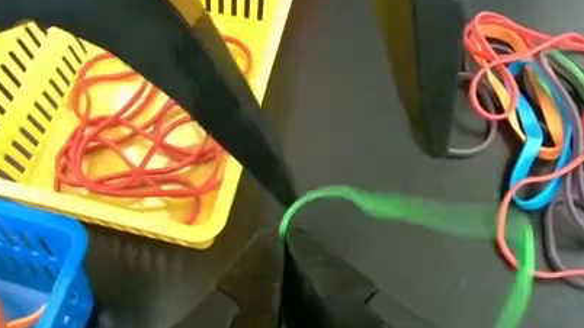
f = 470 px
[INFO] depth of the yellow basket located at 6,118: 0.183 m
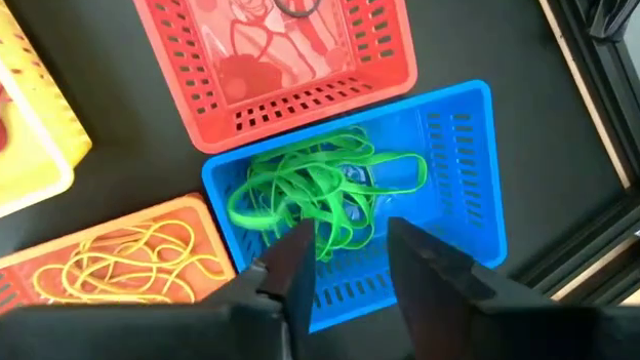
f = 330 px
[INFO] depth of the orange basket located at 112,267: 0.214 m
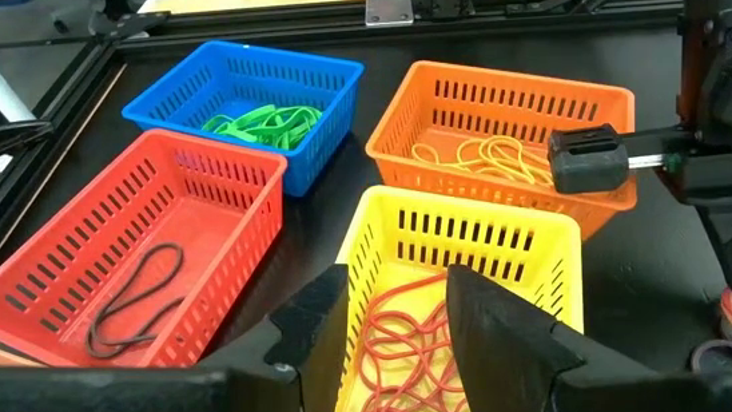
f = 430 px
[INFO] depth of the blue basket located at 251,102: 0.396 m
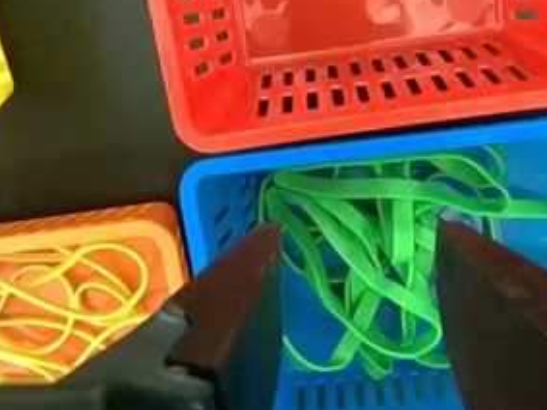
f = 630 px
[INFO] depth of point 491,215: 0.207 m
